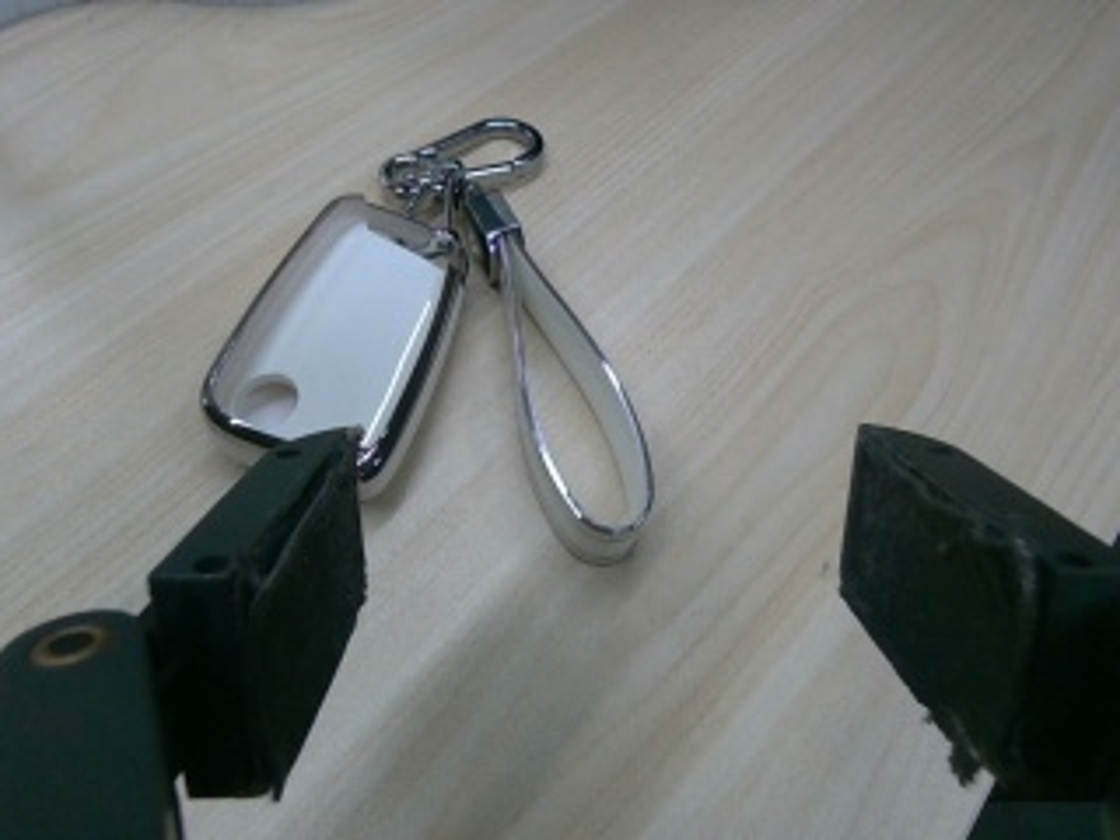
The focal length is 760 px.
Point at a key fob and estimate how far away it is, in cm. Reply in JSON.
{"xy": [327, 362], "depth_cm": 15.4}
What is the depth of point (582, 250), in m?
0.190
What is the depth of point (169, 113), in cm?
20.4
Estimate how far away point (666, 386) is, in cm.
17.1
